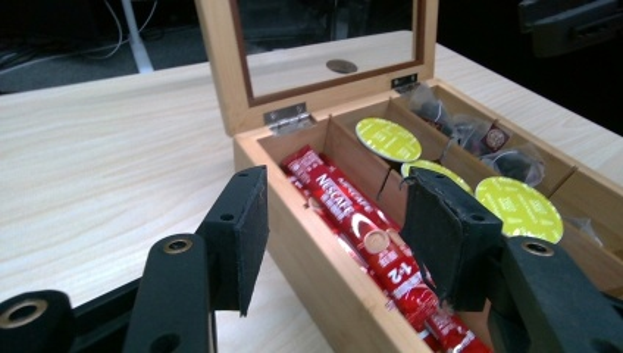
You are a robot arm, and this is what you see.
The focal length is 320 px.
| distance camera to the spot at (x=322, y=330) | 0.203 meters |
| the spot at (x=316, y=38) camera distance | 0.256 meters |
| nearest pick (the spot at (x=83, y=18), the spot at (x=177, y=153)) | The spot at (x=177, y=153) |
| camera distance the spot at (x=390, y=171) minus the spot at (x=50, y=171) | -0.059 meters |
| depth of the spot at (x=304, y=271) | 0.196 meters |
